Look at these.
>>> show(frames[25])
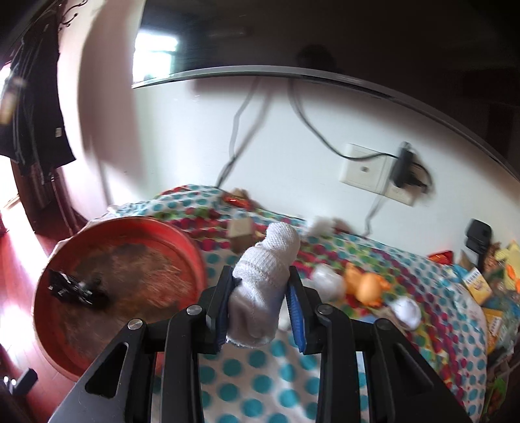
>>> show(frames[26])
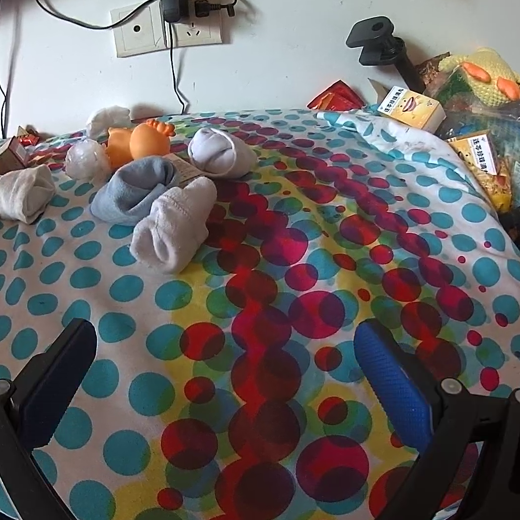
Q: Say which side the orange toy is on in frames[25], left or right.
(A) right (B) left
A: (A) right
